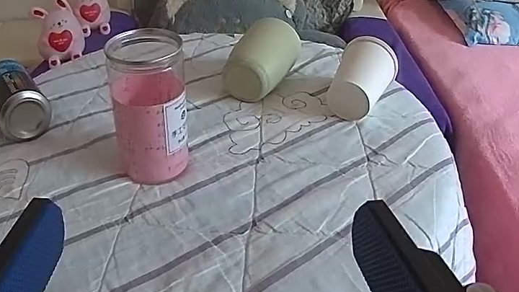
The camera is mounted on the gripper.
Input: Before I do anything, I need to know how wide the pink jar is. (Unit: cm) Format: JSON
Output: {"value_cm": 6.5}
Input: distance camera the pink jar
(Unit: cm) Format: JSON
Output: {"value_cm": 38.4}
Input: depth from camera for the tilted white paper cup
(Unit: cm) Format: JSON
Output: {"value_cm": 48.5}
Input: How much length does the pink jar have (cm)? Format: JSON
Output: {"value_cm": 14.6}
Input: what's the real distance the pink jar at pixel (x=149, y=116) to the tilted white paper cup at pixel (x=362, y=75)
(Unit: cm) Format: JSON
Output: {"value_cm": 25.1}
